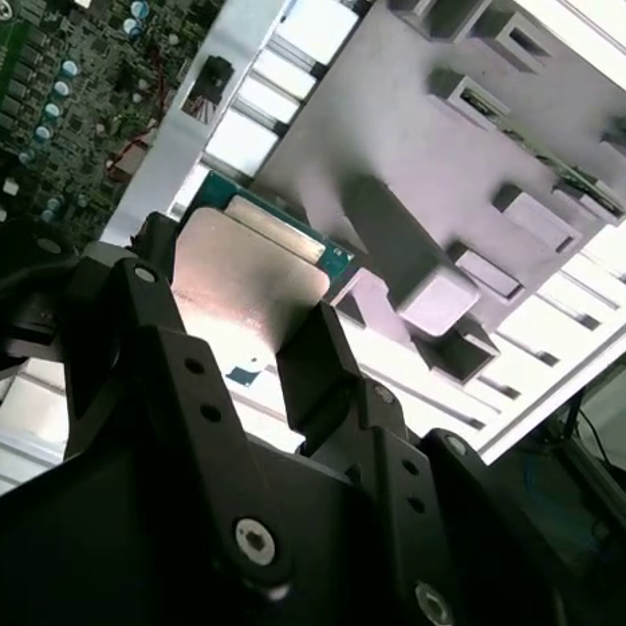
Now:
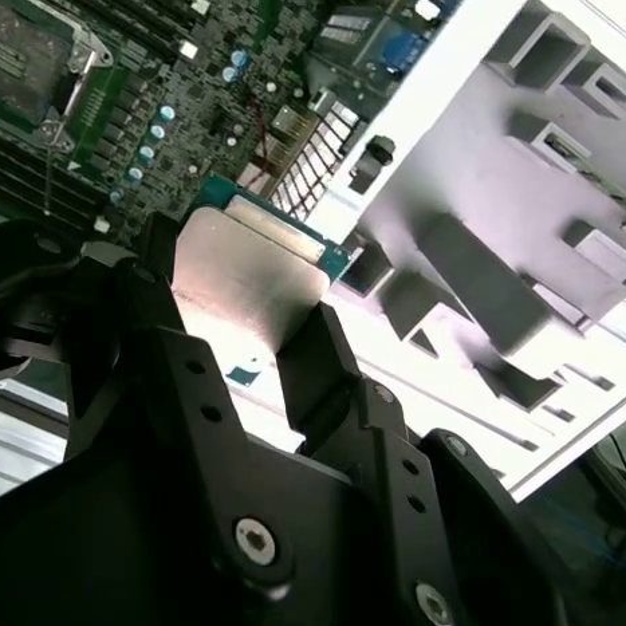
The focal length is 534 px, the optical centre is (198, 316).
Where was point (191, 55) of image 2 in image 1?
[85, 4]
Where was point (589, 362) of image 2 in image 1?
[528, 335]
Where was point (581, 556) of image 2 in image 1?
[567, 549]
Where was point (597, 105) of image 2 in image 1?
[514, 58]
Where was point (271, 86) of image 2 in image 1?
[173, 38]
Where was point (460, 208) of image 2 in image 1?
[384, 171]
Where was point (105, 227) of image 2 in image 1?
[14, 189]
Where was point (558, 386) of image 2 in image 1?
[491, 357]
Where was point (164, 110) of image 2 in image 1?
[66, 65]
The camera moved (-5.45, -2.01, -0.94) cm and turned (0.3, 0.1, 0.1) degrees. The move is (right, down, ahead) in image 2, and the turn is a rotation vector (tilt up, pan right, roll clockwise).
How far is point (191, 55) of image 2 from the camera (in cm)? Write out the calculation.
In image 1: (85, 4)
Lens distortion: small
With the camera's turn undone = (85, 4) rotated by (-0.3, -0.1, -0.1) degrees = (84, 8)
Parallax in x = 84 - 191 = -107 px
Pixels from centre = 84 - 198 = -114 px
Depth = (focal length * move right - pixels from centre * move ahead) / parallax = (534 * (-5.45) - (-114) * (-0.94)) / (-107) = (-2910.3 - 107.16) / (-107) = -3017.46 / (-107) = 28.2 cm
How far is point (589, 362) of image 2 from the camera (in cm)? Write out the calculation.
In image 1: (528, 335)
Lens distortion: too large to triangulate
Depth ~ 42.0 cm
